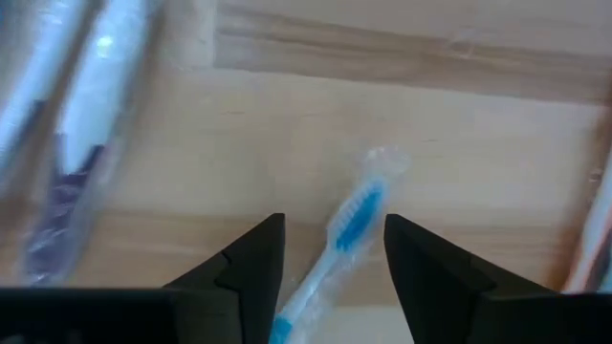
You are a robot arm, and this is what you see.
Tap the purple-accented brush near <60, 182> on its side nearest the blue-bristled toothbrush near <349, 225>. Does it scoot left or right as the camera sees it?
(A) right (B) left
B
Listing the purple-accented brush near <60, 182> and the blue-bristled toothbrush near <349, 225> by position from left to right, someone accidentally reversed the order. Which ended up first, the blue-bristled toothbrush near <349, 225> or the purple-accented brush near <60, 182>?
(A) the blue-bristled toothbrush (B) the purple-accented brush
A
